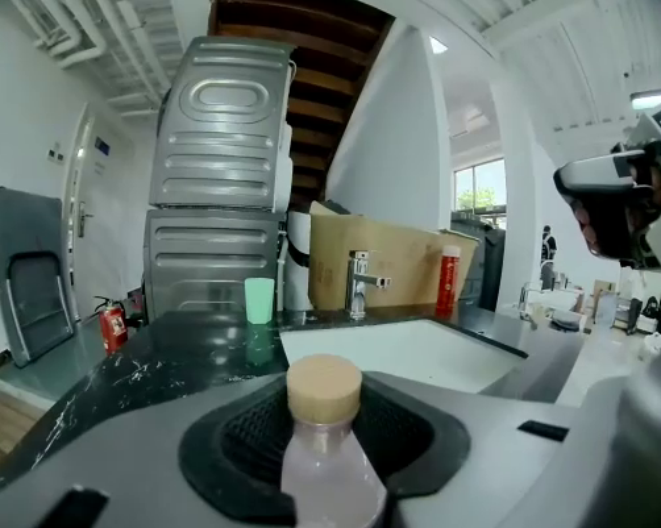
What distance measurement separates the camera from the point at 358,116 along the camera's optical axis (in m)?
1.76

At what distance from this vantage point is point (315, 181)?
2356mm

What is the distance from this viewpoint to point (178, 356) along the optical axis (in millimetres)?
232

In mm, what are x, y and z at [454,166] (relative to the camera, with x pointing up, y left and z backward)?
(2002, -2534, -3543)

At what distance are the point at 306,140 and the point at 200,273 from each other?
1735 mm

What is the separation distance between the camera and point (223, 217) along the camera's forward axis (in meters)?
0.66

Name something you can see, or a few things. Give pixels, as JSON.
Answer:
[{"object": "bottle", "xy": [327, 472]}]

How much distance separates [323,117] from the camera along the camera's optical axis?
1.62 metres

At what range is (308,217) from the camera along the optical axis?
1.45 meters

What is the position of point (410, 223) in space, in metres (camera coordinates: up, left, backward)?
(0.255, -0.492, -1.188)

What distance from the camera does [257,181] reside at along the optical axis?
0.70 meters

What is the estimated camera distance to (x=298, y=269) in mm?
1467

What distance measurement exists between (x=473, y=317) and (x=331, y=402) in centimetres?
64.3

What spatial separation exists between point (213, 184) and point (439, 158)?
110.9cm

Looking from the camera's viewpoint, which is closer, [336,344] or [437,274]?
[336,344]

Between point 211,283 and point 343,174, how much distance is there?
1911mm

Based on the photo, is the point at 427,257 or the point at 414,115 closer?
the point at 427,257

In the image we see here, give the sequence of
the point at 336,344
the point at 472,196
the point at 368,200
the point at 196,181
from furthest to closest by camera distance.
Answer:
the point at 472,196
the point at 368,200
the point at 196,181
the point at 336,344
